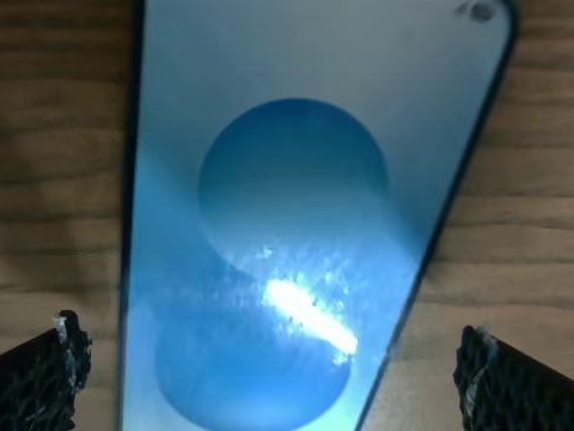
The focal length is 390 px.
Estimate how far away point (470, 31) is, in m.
0.083
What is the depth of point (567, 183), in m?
0.102
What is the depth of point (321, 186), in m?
0.095
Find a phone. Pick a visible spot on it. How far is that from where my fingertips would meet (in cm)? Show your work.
Where the fingertips would meet: at (272, 353), depth ~ 9.5 cm
Phone: at (311, 101), depth ~ 8.7 cm
Forward = object depth - fingertip depth = 8.7 - 9.5 = -0.8 cm
Right of the fingertips ~ 0.9 cm
Down from the fingertips ~ -5.9 cm
Distance = sqrt(forward**2 + right**2 + down**2) = sqrt((-0.8)**2 + 0.9**2 + (-5.9)**2) = 6.0 cm
